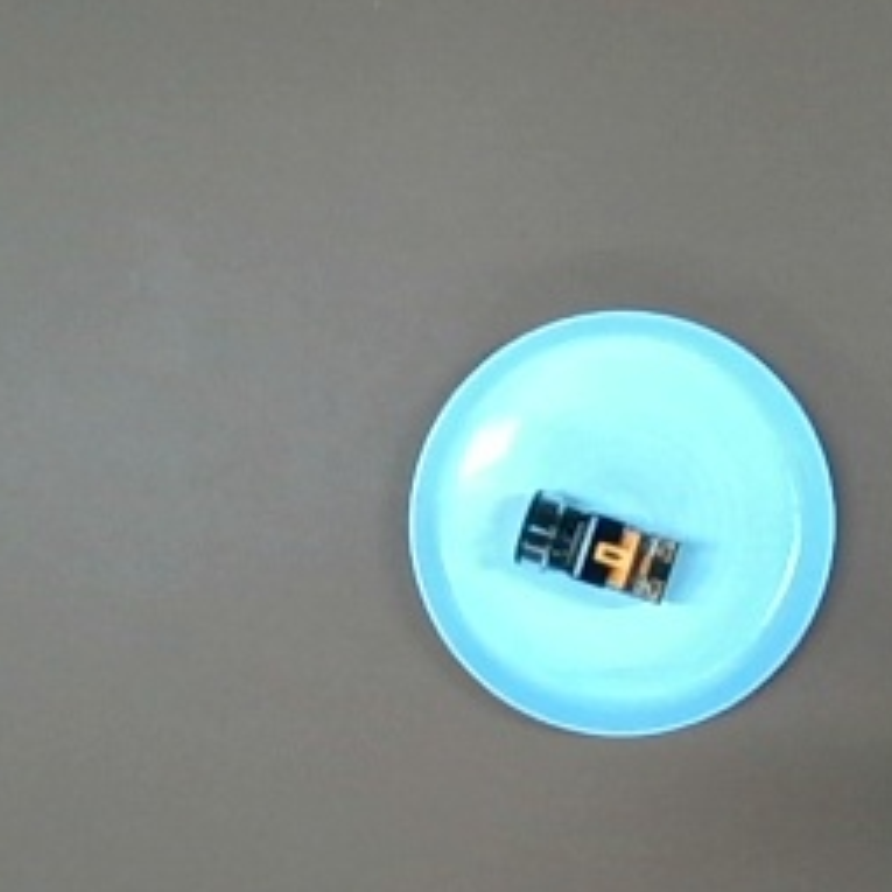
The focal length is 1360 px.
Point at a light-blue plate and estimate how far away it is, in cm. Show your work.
Position in the image: (624, 411)
Opposite edges: (411, 524), (834, 524)
Span in pixels = 834 - 411 = 423 px
Actual span: about 18.6 cm
Distance = focal length * actual span / span in pixels = 1360 * 18.6 / 423 = 59.8 cm
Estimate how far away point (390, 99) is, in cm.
60.6
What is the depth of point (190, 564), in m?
0.619
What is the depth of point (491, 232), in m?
0.607
